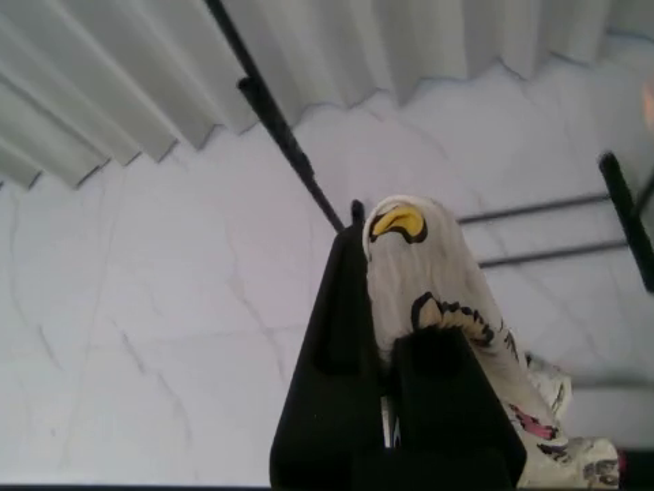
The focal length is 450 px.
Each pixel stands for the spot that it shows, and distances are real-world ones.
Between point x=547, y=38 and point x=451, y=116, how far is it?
1.1 feet
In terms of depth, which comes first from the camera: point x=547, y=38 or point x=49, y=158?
point x=547, y=38
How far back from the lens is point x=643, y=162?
3.8 feet
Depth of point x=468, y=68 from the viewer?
4.6 feet
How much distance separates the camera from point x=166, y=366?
4.4 feet
